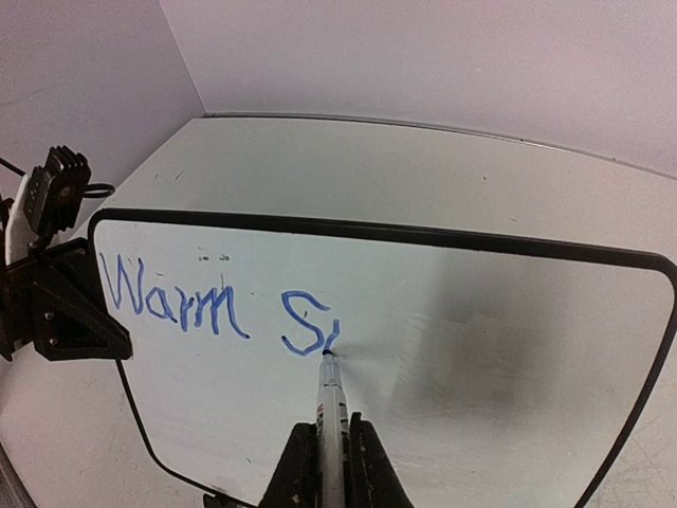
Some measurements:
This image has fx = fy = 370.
Relative to the camera, the surface at (x=392, y=133) sits at a depth of 52.9 centimetres.
As for the surface at (x=154, y=214) and the surface at (x=144, y=55), the farther away is the surface at (x=144, y=55).
For the surface at (x=432, y=448) versus the surface at (x=377, y=468), the deeper object is the surface at (x=432, y=448).
Relative to the camera, the surface at (x=273, y=411) sits at a depth of 17.3 centimetres.
The image puts the surface at (x=317, y=119) at a depth of 66.6 centimetres.
